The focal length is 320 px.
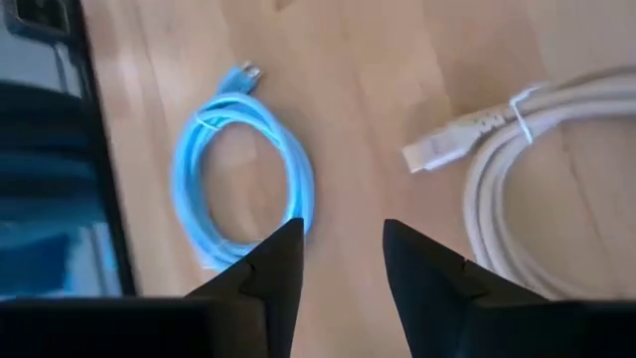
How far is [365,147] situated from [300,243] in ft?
0.429

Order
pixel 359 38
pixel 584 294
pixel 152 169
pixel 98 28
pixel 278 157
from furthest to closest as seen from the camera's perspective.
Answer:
pixel 98 28
pixel 152 169
pixel 278 157
pixel 359 38
pixel 584 294

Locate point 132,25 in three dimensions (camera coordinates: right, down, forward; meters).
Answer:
(-0.179, -0.148, 0.311)

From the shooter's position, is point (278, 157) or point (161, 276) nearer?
point (278, 157)

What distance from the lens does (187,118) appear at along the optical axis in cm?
28.2

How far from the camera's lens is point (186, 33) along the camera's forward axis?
278mm

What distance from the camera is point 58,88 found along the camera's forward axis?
1.156ft

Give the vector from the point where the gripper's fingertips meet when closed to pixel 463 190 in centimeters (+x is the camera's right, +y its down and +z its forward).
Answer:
(6.7, -1.2, 6.2)

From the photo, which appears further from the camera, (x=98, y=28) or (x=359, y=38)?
(x=98, y=28)

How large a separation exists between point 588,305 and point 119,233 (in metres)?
0.389

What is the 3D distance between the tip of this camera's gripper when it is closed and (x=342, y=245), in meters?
0.113

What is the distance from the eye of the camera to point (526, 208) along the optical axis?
168 millimetres

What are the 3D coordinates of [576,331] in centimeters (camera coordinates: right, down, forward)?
(3.0, 1.8, 3.7)

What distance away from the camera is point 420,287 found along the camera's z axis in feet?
0.255

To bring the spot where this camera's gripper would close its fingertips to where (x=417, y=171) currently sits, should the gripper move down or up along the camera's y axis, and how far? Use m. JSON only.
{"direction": "up", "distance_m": 0.022}

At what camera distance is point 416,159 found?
18.5 centimetres

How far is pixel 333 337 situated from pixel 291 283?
170 mm

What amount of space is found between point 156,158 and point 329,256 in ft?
0.634

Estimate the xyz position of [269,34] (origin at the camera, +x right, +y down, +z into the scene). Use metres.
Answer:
(-0.035, -0.106, 0.239)

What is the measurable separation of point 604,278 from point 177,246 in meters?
0.303

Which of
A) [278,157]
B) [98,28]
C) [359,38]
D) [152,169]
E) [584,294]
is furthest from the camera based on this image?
[98,28]

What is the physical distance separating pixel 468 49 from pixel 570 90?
0.182 feet

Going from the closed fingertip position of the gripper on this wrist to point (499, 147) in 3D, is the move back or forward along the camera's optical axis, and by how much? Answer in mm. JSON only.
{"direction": "forward", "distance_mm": 52}

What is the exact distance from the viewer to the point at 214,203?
271 millimetres

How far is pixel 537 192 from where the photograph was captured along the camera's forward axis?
166 mm

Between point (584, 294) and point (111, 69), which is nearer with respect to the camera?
point (584, 294)

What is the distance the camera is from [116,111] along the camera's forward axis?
1.083 ft
